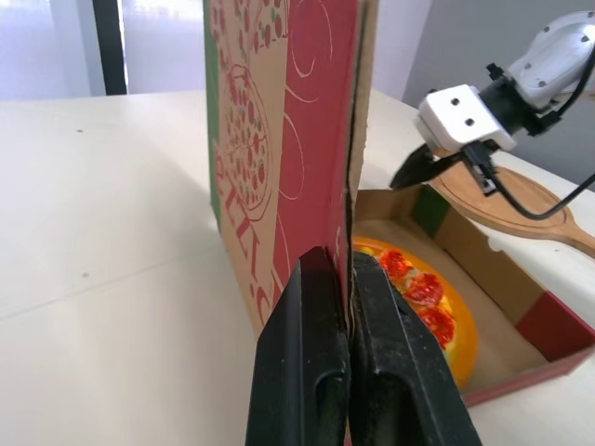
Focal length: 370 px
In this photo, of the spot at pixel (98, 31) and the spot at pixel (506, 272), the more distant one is the spot at pixel (98, 31).
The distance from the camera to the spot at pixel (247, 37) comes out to 16 centimeters.
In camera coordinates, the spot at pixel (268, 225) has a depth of 16 centimeters.
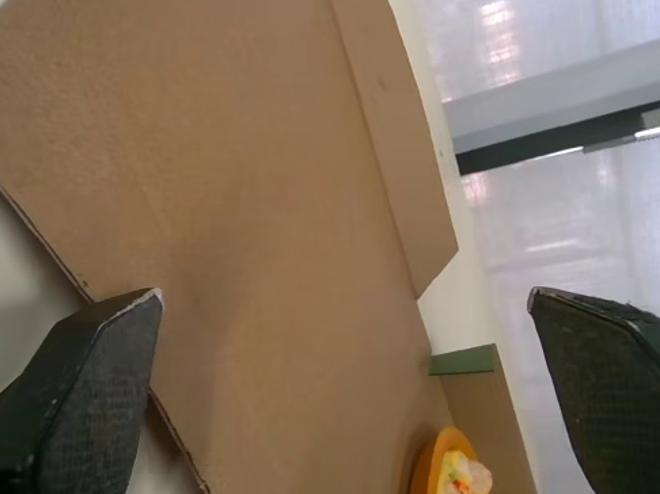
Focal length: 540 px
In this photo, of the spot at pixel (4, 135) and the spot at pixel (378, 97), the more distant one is the spot at pixel (378, 97).
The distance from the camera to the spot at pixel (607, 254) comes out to 88 centimeters.
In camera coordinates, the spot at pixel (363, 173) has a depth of 29 centimeters.
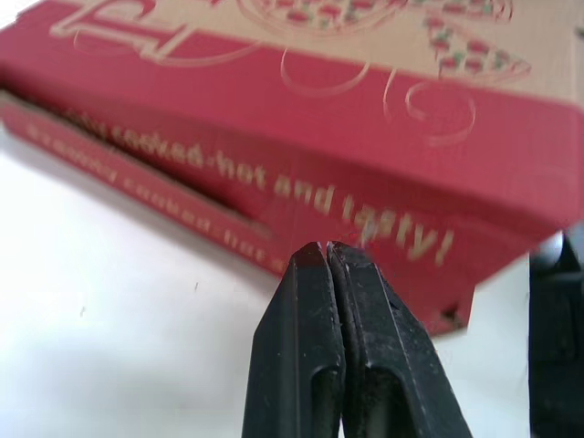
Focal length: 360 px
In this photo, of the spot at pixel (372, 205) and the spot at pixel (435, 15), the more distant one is the spot at pixel (435, 15).
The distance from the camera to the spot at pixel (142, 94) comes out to 12 centimeters.
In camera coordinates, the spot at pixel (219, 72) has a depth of 13 centimeters.
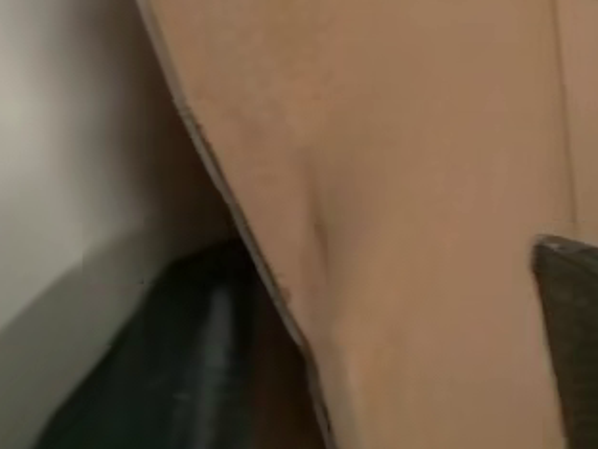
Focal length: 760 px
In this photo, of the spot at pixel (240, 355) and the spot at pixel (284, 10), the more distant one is the spot at pixel (284, 10).
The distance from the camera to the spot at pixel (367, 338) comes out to 11 centimeters.
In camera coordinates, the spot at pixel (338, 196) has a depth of 11 centimeters.
